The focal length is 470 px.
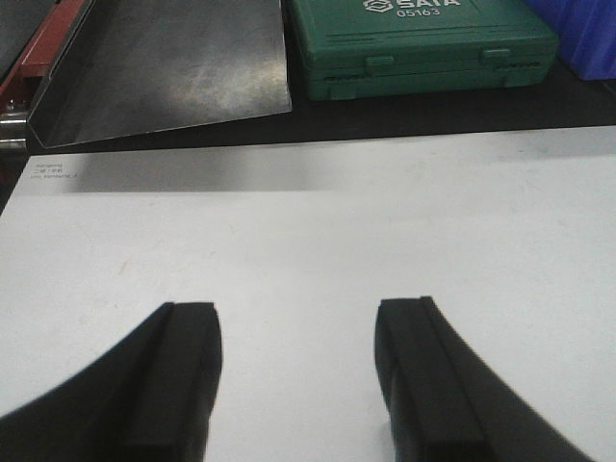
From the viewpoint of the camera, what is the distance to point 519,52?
2.084 ft

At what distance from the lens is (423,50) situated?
2.032 feet

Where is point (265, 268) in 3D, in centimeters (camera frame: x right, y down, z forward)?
(-3.5, 6.2, 50.3)

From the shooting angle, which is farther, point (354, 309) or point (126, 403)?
point (354, 309)

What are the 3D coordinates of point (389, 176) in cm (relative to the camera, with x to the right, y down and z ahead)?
(11.5, -4.2, 60.5)

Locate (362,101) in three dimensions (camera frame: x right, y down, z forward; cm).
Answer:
(8.9, -15.1, 66.4)

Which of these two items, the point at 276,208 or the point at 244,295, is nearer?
the point at 244,295

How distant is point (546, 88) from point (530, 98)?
31 mm

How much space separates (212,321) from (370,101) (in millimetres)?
560

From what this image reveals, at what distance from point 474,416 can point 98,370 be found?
65 millimetres

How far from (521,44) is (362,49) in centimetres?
21.1

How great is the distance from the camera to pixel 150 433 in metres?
0.095

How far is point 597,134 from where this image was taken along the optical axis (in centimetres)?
66.5

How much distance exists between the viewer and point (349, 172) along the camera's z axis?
61.1 cm

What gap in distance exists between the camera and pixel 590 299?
1.562ft

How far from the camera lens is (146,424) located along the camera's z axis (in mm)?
93

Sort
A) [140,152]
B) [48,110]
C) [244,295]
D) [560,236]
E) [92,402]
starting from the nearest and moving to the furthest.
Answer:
[92,402], [244,295], [560,236], [48,110], [140,152]

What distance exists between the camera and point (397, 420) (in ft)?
0.312

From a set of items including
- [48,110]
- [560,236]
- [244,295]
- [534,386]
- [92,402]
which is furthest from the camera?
[48,110]

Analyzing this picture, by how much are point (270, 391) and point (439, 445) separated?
0.345 m

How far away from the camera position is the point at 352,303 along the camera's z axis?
473 millimetres

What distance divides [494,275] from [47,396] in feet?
1.589

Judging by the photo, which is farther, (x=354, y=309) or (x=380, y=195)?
(x=380, y=195)
